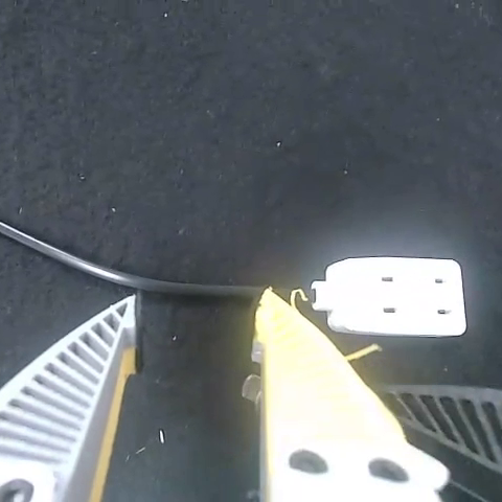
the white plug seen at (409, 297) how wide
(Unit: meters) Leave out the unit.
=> 0.029
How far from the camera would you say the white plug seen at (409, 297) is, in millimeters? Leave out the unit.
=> 179
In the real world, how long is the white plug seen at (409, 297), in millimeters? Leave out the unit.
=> 56
